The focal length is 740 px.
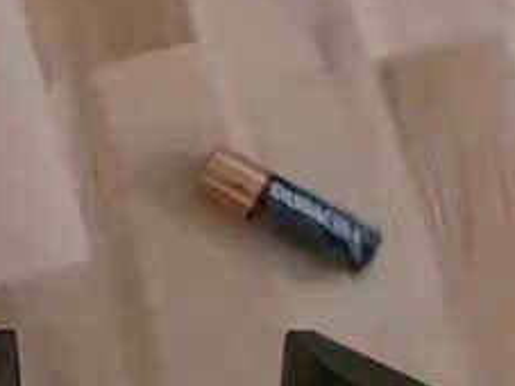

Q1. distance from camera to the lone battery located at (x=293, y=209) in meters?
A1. 0.20 metres.

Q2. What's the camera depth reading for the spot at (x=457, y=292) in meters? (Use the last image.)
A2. 0.21 metres.

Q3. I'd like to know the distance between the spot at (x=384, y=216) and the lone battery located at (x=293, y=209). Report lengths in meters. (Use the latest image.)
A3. 0.03 metres.

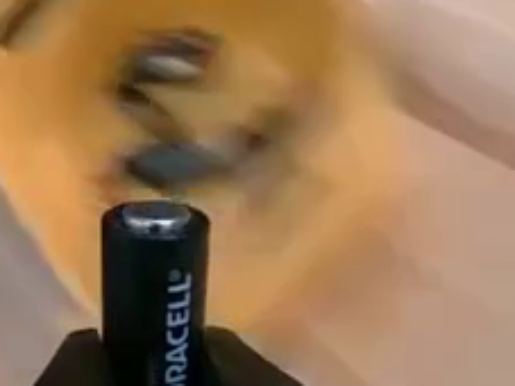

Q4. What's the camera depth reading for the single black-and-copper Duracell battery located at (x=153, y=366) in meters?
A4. 0.09 metres.

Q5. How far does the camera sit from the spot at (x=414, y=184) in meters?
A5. 0.30 metres.

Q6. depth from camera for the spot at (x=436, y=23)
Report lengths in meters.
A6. 0.32 metres.

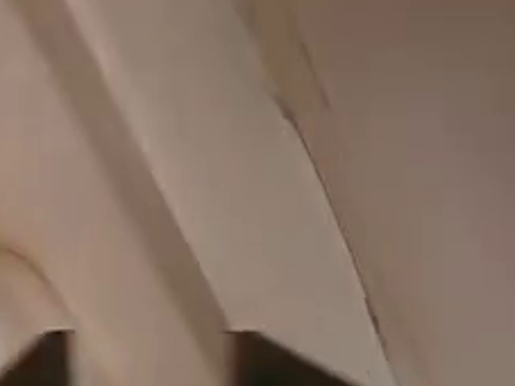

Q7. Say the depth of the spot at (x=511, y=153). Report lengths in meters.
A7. 0.17 metres.

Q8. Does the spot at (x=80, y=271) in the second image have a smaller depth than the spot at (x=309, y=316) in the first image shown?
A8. Nope.

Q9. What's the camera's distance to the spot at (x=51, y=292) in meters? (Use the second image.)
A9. 0.36 metres.

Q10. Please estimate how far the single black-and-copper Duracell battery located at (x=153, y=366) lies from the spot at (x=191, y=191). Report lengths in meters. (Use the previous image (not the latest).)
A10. 0.25 metres.

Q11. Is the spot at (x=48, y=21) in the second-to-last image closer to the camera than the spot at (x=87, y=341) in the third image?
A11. Nope.

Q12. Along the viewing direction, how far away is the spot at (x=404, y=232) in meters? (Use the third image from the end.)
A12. 0.21 metres.

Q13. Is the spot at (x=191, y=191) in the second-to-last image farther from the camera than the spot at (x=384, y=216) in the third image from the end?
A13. Yep.

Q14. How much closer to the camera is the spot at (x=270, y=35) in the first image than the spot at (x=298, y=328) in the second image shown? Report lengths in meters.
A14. 0.08 metres.

